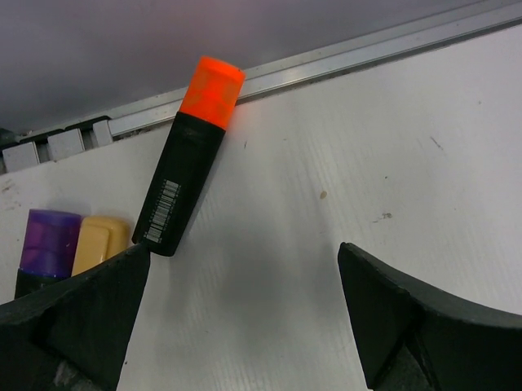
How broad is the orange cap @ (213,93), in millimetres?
25
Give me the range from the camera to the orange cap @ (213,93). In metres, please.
0.163
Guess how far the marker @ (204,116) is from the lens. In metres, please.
0.162
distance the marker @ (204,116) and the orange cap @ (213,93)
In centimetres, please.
1.3
